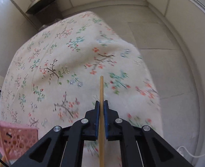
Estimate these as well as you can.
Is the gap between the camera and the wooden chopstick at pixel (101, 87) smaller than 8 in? Yes.
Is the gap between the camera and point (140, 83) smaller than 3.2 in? No.
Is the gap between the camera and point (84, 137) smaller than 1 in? No.
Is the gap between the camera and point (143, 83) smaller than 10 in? Yes.
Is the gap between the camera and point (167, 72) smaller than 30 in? Yes.
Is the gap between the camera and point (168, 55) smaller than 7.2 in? No.
